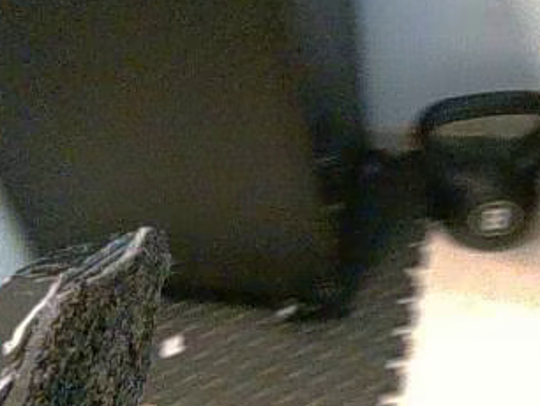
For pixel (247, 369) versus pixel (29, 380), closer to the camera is pixel (29, 380).
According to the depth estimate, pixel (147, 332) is eleven centimetres from the camera.
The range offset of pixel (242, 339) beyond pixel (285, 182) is thirteen centimetres.
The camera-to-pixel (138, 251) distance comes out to ten centimetres.
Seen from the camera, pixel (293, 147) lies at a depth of eighty-one centimetres.
